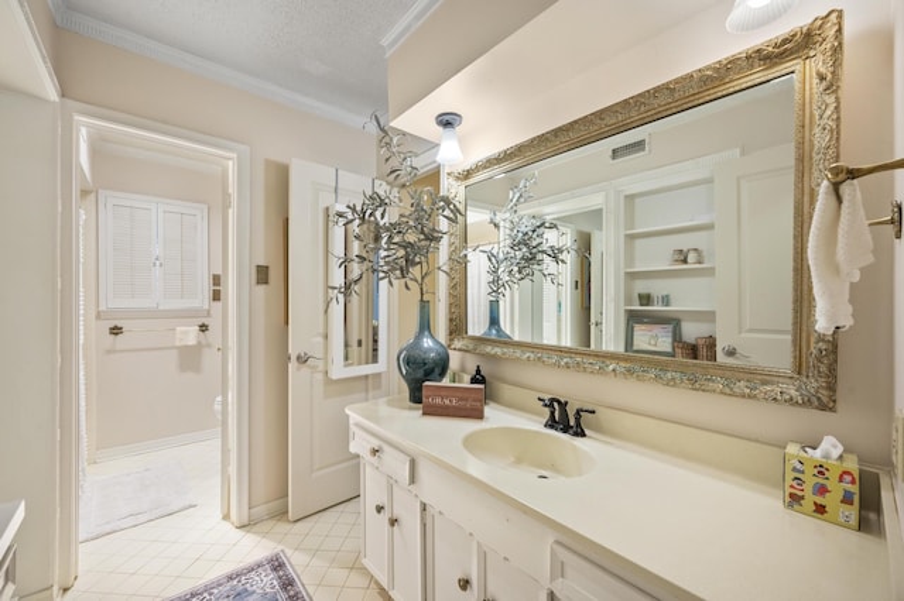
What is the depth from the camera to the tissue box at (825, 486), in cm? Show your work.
Edge pixels: (789, 443), (857, 530)
Actual span parallel to the image plane ≈ 23.0 cm
Apparent span = sqrt((857 - 789)^2 + (530 - 443)^2) = 110 px
Focal length ≈ 380 px
Depth = focal length * actual span / apparent span = 380 * 23.0 / 110 = 79.5 cm
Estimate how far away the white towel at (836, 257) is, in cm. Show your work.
Edge pixels: (828, 180), (828, 335)
Actual span parallel to the image plane ≈ 27.0 cm
Apparent span = 335 - 180 = 155 px
Depth = focal length * actual span / apparent span = 380 * 27.0 / 155 = 66.2 cm
